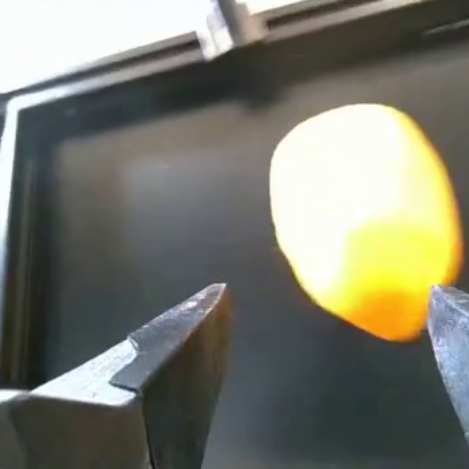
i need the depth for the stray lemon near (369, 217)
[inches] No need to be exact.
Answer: Maybe 4 inches.
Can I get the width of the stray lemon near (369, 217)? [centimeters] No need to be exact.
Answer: 5 centimeters, roughly.
